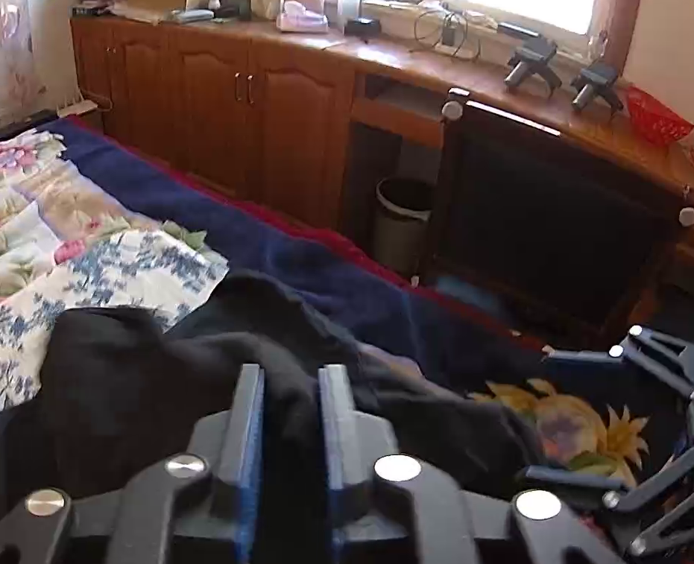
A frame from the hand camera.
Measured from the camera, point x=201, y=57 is 1.4 metres away.
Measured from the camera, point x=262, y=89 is 1.3 metres away.
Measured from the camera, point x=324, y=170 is 1.4 metres away.
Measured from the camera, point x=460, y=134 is 0.7 metres away.
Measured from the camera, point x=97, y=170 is 1.0 metres away.
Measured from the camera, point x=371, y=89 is 1.2 metres away.
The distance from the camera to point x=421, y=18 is 1.3 metres.
